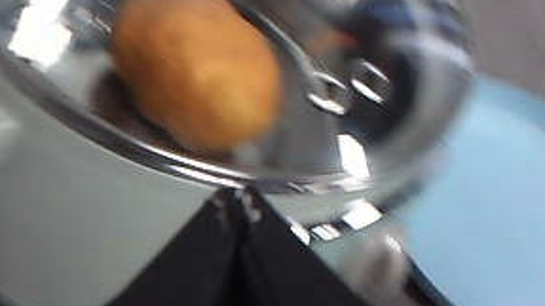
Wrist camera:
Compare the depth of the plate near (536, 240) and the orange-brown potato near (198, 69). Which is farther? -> I think the plate.
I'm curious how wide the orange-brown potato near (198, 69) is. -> Looks like 6.2 cm.
